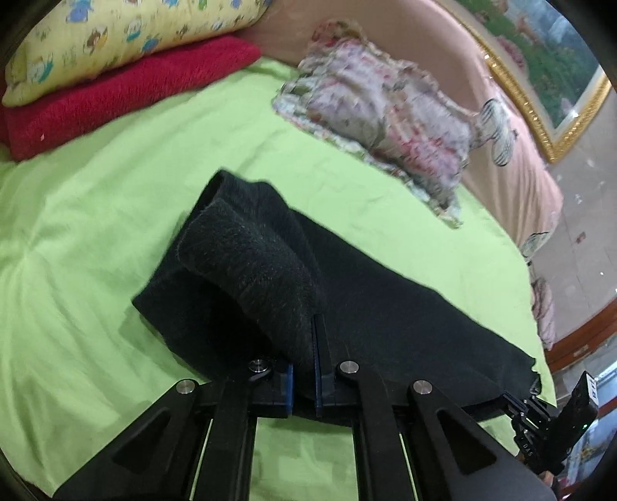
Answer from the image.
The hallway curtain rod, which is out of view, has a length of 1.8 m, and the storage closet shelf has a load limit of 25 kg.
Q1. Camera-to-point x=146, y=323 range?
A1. Around 12.5 centimeters.

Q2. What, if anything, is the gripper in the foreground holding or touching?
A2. The gripper appears to be grasping a piece of dark fabric.

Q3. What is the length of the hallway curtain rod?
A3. The hallway curtain rod is 1.8 m long.

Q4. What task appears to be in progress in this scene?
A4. A dark cloth item appears to be being folded or arranged on a bed.

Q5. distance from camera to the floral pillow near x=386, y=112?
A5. Around 37.6 centimeters.

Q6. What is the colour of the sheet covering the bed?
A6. Light green

